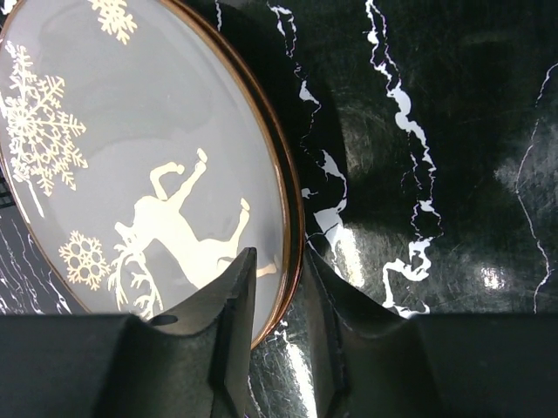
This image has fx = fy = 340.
(1) i need the depth for the surface at (309, 298)
Measure in cm. Round it.
Solution: 12 cm
(2) What distance is the surface at (336, 15) from the camera at? Measure in cm. Round it.
Solution: 13 cm
(3) distance from camera to the surface at (73, 101)? Measure in cm. Round it.
Solution: 19 cm
(4) I'm trying to tell which is farther from the camera, the surface at (77, 310) or the surface at (473, 389).
Solution: the surface at (77, 310)
(5) Looking at this photo, what's the depth of the surface at (478, 93)? Measure in cm. Round it.
Solution: 12 cm
